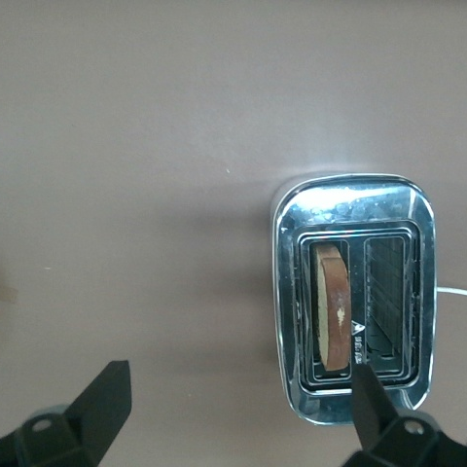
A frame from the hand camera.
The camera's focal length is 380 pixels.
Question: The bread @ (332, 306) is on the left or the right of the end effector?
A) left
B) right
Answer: B

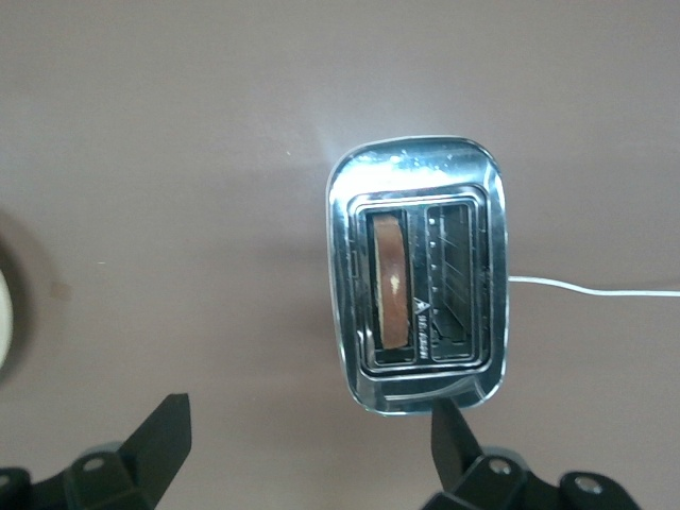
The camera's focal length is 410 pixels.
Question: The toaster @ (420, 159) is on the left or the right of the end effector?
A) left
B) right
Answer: B

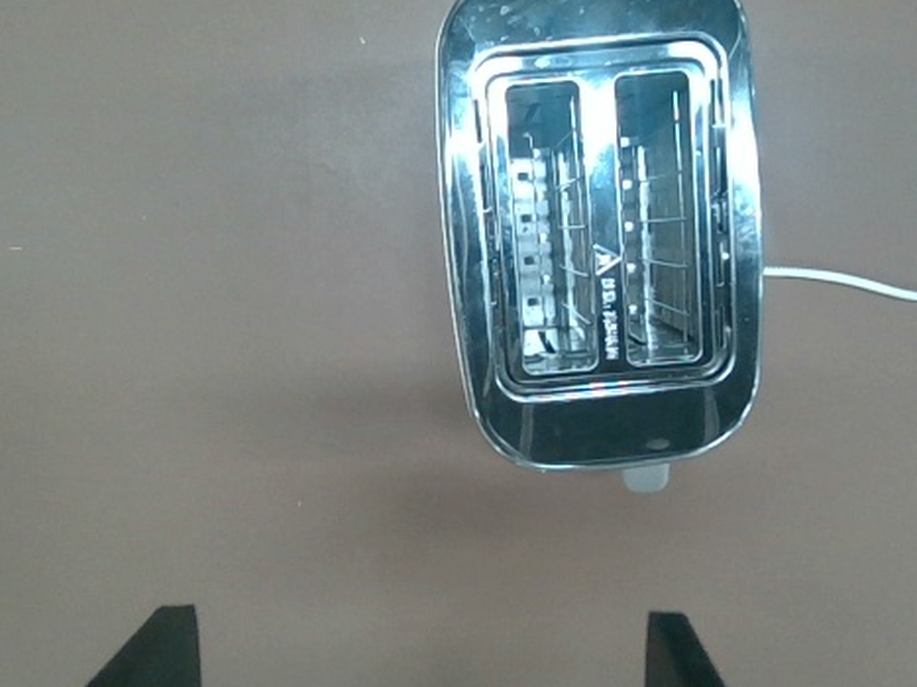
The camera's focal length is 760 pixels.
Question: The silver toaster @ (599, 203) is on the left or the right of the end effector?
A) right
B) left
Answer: A

